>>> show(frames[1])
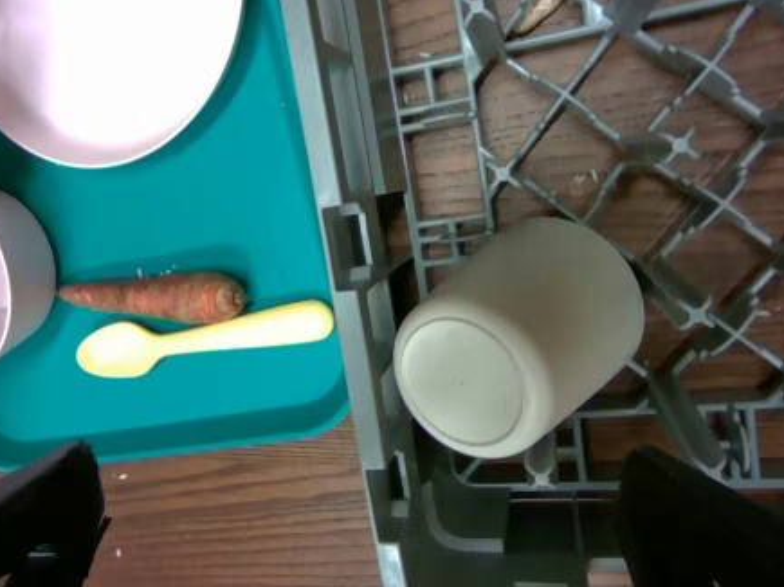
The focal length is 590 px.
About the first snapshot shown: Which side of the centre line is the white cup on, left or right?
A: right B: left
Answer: A: right
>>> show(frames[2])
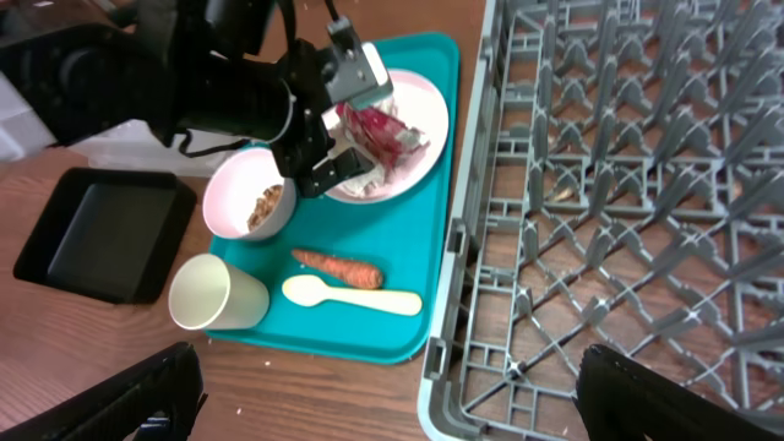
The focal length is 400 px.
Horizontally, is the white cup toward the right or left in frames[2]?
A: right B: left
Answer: B: left
